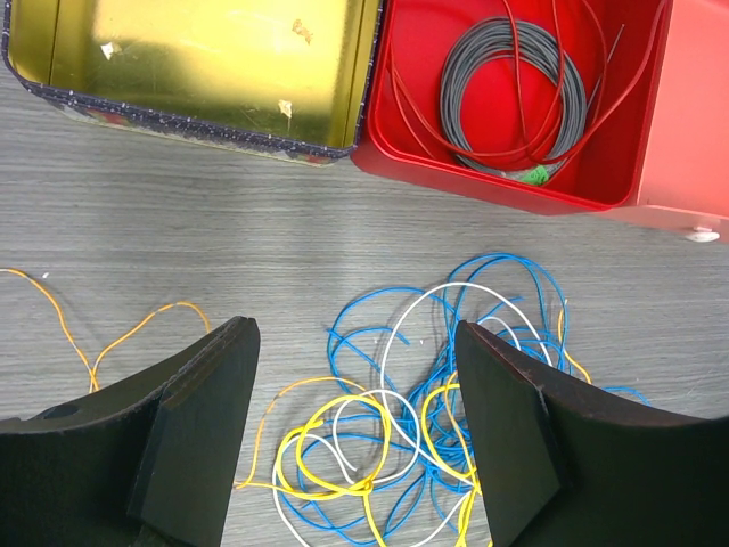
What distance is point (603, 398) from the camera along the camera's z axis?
8.1 cm

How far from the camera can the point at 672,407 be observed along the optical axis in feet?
1.281

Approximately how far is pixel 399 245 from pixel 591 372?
19.7cm

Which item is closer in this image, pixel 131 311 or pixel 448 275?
pixel 131 311

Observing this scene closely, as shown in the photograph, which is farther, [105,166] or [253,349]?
[105,166]

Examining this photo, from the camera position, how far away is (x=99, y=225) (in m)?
0.258

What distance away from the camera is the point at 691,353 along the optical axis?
393mm

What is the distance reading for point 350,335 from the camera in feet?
0.995

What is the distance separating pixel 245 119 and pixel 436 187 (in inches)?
5.21

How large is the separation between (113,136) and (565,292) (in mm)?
332

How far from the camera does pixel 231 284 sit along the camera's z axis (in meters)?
0.281

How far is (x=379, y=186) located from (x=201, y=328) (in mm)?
148

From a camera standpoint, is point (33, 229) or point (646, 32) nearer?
point (33, 229)

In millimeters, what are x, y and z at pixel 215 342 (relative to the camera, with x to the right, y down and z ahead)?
(-39, 17, 115)

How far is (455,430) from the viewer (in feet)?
1.065

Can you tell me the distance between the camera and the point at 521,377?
9.1cm

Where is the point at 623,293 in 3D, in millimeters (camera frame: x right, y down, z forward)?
(214, 15, 367)
